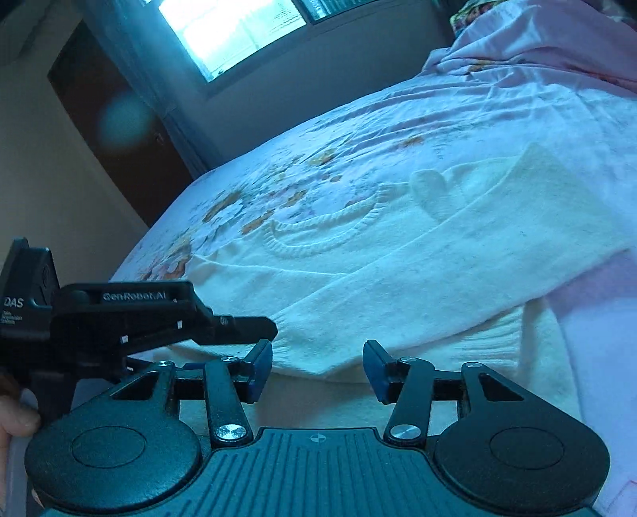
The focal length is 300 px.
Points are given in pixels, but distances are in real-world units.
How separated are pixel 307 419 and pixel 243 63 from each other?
6.566 feet

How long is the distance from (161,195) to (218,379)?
8.488 feet

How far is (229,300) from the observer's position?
312 millimetres

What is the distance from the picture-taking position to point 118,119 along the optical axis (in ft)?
5.723

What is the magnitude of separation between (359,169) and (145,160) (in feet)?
7.485

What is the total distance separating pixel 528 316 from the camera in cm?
14.0

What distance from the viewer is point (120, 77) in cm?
148.7

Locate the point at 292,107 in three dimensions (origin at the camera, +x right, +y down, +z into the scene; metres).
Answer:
(-0.158, -1.032, 1.622)

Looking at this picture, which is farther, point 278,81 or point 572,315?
point 278,81

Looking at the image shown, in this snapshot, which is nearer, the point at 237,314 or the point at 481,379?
the point at 481,379

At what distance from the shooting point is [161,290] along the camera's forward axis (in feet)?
0.432

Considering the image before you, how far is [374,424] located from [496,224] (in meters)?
0.178

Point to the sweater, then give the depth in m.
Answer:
[398, 254], 0.243 m

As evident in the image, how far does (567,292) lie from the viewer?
13.7 cm

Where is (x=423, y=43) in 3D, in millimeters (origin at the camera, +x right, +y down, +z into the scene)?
(604, -1323, 1237)

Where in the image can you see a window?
(231, 28)

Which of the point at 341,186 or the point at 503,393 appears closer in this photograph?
the point at 503,393

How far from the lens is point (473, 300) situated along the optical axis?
0.174 m

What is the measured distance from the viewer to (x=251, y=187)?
2.136 feet
